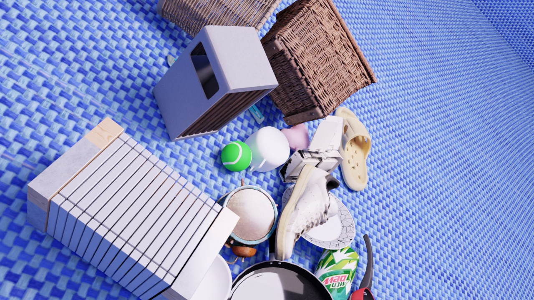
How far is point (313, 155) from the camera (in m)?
0.868
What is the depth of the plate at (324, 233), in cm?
88.8
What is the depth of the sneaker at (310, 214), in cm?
78.7
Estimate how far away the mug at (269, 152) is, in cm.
86.1
